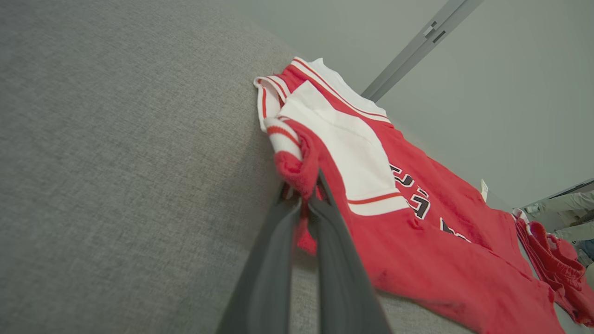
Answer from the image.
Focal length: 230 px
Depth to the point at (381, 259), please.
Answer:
0.145 metres
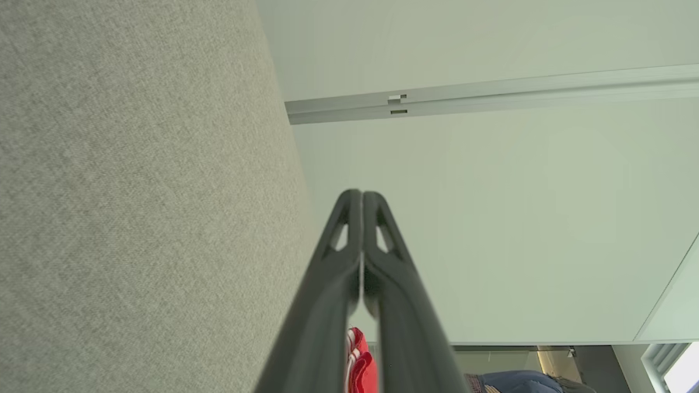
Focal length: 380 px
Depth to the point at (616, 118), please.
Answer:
0.730 metres
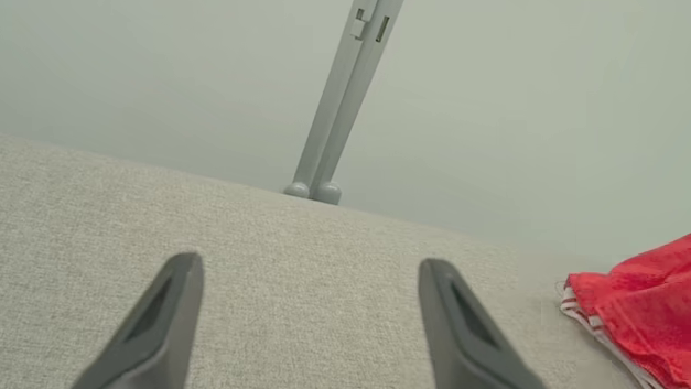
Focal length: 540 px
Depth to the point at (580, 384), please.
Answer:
0.363 metres
